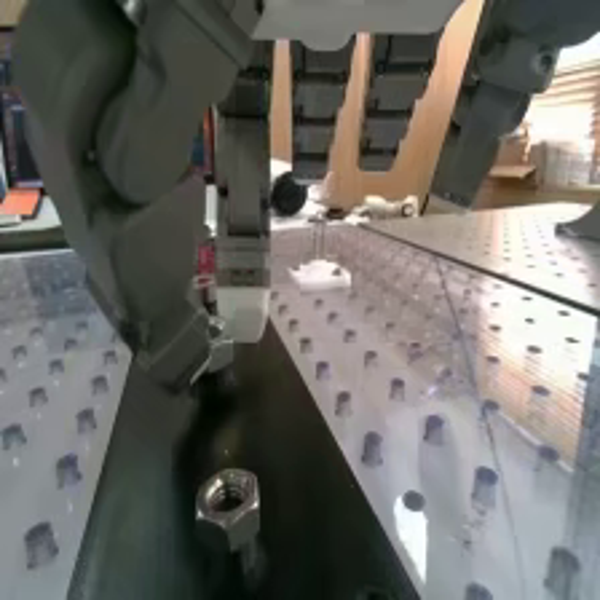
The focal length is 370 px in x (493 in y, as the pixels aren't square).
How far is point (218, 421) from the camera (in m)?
0.121
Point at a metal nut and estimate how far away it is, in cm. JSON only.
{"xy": [229, 502], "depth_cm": 8.0}
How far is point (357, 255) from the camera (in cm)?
34.9
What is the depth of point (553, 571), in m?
0.084
